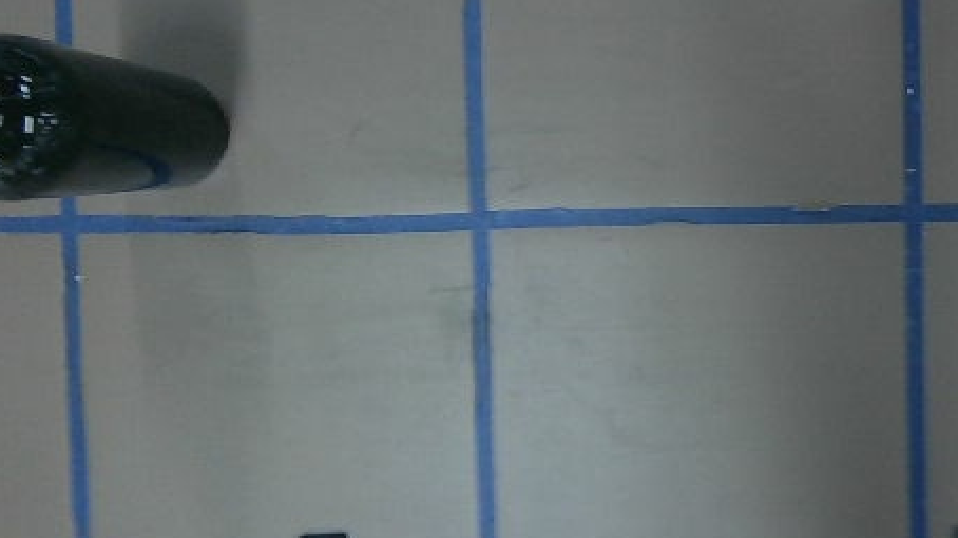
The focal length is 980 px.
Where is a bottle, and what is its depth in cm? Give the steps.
Location: (15, 114)
Edge pixels: (56, 45), (56, 195)
Apparent size = 195 - 45 = 150 px
Real size ≈ 6.5 cm
Distance = focal length * real size / apparent size = 980 * 6.5 / 150 = 42.5 cm
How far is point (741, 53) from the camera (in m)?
0.540
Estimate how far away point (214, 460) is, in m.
0.568
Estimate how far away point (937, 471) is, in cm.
54.0
